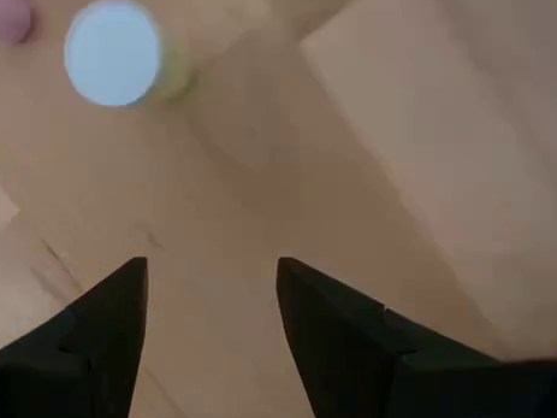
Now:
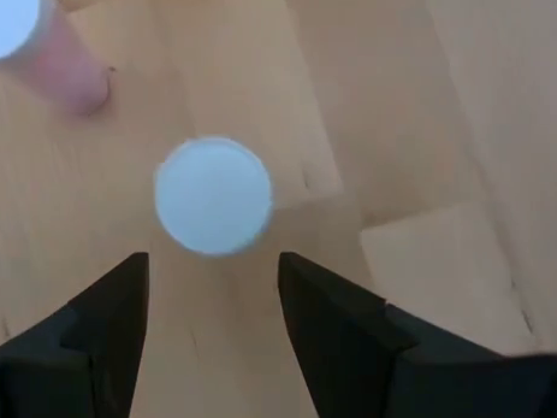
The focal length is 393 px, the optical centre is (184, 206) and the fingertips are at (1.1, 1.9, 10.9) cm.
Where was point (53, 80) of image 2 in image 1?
out of view
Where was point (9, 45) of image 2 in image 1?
out of view
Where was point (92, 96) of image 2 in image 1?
[21, 21]
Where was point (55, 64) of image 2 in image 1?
out of view
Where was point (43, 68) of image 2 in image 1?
out of view
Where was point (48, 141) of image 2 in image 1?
[6, 78]
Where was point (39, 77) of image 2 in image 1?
out of view
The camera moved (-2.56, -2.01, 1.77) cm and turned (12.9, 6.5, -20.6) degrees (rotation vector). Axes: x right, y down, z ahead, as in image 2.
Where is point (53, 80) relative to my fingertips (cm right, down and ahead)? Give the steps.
Match in image 1: out of view, so can't triangulate
Estimated depth ≈ 11.7 cm
Right of the camera = (x - centre x) * depth / focal length = (53 - 184) * 11.7 / 393 = -3.9 cm
Down from the camera = (y - centre y) * depth / focal length = (80 - 206) * 11.7 / 393 = -3.8 cm
Offset = (right, down, depth) - fingertips = (-3.9, -3.8, 11.7) - (1.1, 1.9, 10.9) = (-5.0, -5.7, 0.8) cm
Between the fingers? no
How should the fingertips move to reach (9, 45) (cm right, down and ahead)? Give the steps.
Match in image 1: out of view, so can't triangulate
Estimated depth ≈ 9.4 cm
Right of the camera = (x - centre x) * depth / focal length = (9 - 184) * 9.4 / 393 = -4.2 cm
Down from the camera = (y - centre y) * depth / focal length = (45 - 206) * 9.4 / 393 = -3.9 cm
Offset = (right, down, depth) - fingertips = (-4.2, -3.9, 9.4) - (1.1, 1.9, 10.9) = (-5.3, -5.8, -1.5) cm
Between the fingers? no
